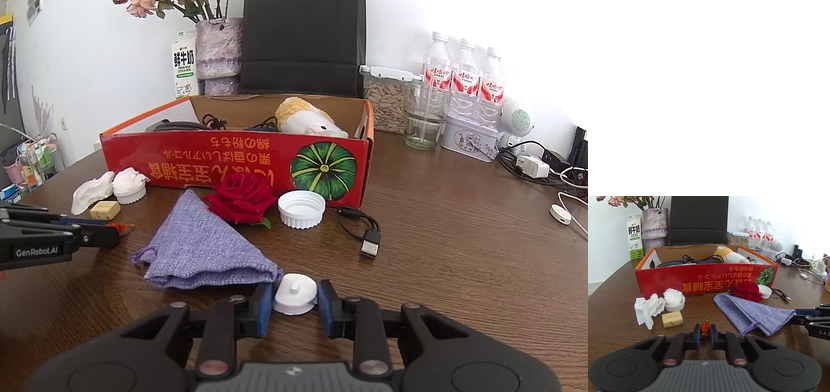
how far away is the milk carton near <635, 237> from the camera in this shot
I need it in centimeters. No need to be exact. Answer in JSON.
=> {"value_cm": 45}
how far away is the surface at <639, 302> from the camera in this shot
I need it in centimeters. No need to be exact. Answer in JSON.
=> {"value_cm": 20}
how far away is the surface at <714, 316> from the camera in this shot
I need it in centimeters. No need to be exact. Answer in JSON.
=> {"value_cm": 20}
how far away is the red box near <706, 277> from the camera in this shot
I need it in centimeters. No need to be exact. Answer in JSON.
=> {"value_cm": 23}
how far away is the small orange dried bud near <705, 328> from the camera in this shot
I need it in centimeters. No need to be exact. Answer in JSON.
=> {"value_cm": 14}
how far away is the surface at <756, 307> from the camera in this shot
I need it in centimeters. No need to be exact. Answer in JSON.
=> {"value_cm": 20}
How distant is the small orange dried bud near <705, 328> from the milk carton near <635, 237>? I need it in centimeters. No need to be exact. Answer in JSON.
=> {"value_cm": 57}
